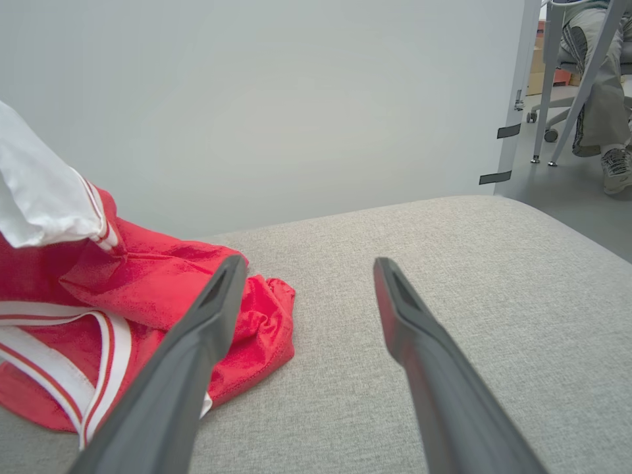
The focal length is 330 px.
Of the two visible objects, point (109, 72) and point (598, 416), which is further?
point (109, 72)

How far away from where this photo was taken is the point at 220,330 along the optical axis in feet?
0.27

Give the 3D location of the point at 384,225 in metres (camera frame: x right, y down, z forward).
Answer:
(0.085, -0.014, 0.410)

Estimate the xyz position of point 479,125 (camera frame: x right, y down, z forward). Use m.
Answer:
(0.312, -0.214, 0.630)

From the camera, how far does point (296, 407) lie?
0.21 meters

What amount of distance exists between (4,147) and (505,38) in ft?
2.29

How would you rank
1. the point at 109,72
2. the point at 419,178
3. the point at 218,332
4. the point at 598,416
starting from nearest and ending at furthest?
the point at 218,332, the point at 598,416, the point at 109,72, the point at 419,178

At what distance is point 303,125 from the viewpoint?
596 mm

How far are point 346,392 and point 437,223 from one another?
25.6 centimetres

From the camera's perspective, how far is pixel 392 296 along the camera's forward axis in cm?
8.9

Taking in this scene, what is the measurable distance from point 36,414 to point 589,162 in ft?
6.22

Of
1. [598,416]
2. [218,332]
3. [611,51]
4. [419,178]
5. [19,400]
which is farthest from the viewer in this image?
[611,51]

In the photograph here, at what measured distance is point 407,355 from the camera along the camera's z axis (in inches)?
3.14

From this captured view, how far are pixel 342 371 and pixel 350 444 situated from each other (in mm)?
48

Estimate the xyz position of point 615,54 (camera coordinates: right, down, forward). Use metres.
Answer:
(1.098, -0.670, 1.180)

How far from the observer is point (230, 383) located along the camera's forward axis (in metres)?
0.21

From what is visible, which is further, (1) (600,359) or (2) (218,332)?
(1) (600,359)

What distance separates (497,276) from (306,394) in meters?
0.21

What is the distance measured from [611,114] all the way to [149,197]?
1.56m

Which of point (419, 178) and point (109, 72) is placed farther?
point (419, 178)

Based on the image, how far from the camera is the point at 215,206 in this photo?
2.167 feet

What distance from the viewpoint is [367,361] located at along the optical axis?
0.773 ft

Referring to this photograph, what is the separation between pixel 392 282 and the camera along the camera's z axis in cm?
9.4
